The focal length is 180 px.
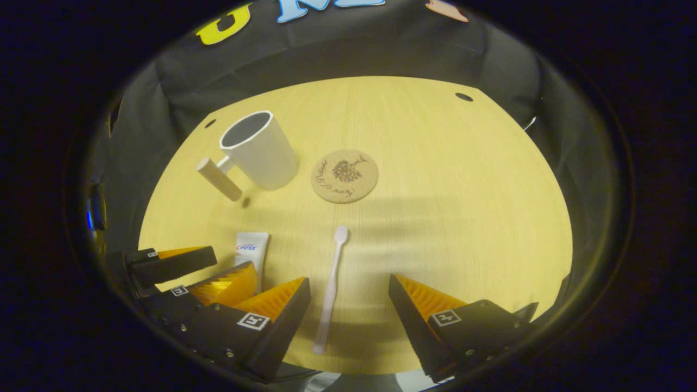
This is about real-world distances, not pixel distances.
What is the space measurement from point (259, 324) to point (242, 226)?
0.195 metres

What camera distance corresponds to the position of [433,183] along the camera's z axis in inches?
8.58

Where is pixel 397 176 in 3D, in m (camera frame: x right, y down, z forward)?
(0.072, -0.056, 0.230)

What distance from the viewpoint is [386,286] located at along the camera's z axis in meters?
0.169

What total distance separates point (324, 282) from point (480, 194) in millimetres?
242

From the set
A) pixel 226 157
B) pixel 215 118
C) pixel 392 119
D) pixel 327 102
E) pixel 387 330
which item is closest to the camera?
pixel 387 330

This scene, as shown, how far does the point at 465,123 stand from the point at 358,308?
16.39 inches

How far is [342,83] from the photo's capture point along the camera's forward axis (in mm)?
434

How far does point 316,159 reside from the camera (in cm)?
26.3

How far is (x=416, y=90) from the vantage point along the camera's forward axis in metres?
0.358

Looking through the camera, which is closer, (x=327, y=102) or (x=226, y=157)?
(x=226, y=157)

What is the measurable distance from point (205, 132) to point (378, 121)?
0.616 metres

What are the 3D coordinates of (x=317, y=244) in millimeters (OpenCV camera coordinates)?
(-30, 41, 198)

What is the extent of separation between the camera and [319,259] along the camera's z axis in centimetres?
19.0

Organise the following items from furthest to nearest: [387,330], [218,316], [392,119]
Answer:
[392,119] → [387,330] → [218,316]

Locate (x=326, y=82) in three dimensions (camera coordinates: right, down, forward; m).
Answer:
(-0.056, -0.499, 0.453)

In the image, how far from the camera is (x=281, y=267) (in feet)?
0.625

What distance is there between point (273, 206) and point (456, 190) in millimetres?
250

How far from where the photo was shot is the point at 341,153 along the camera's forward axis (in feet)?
0.847

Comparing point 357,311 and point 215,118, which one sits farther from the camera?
point 215,118

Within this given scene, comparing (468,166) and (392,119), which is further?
(392,119)

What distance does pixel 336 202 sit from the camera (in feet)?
0.713

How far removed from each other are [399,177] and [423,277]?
0.480 ft
